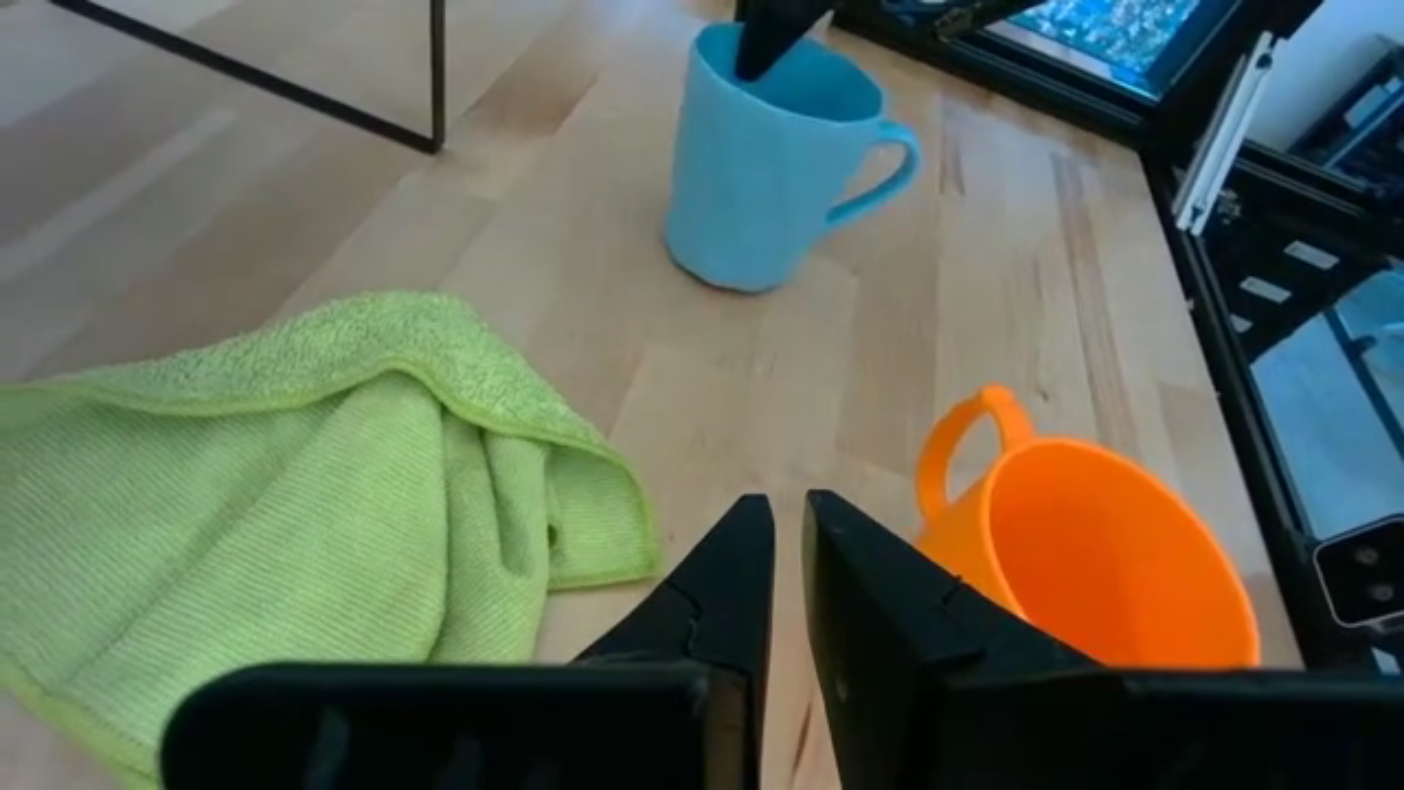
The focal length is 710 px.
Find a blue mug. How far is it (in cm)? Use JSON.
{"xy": [777, 132], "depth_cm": 28.2}
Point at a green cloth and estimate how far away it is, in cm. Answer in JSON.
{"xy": [314, 492], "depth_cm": 21.4}
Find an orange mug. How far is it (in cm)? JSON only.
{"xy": [1076, 540], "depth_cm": 24.0}
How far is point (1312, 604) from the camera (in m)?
0.328
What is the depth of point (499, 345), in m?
0.267
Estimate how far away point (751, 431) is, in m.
0.308
